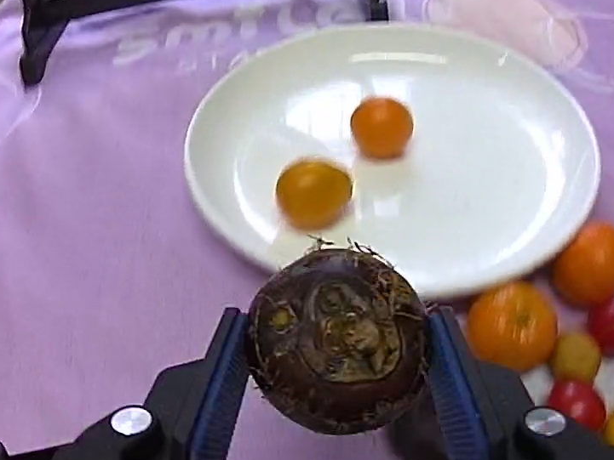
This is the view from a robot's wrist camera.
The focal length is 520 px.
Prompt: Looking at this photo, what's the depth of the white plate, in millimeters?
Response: The white plate lies at roughly 315 mm from the camera.

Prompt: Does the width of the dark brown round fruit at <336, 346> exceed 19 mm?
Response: Yes.

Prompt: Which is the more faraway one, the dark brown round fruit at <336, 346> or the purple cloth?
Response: From the camera's viewpoint, the farther of the dark brown round fruit at <336, 346> and the purple cloth is the purple cloth.

